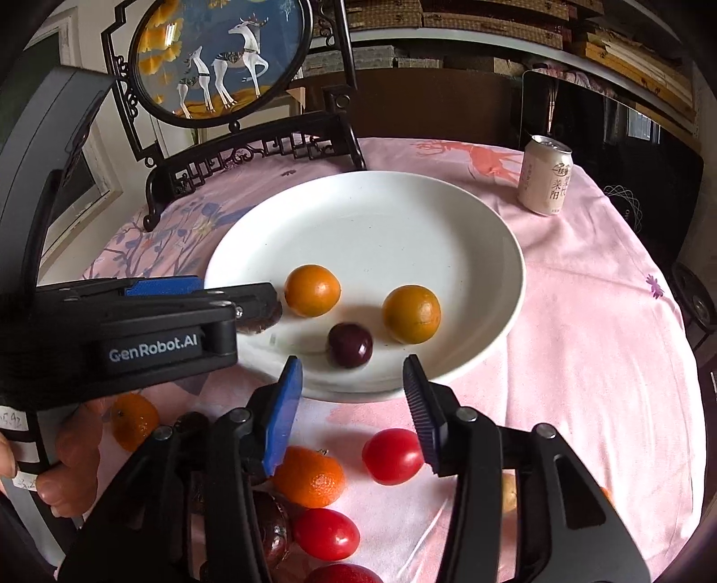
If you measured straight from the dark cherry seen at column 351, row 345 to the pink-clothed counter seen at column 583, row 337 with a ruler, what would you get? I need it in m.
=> approx 0.180 m
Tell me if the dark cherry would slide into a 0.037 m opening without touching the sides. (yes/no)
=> Yes
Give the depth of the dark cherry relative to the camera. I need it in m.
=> Looks like 0.156 m.
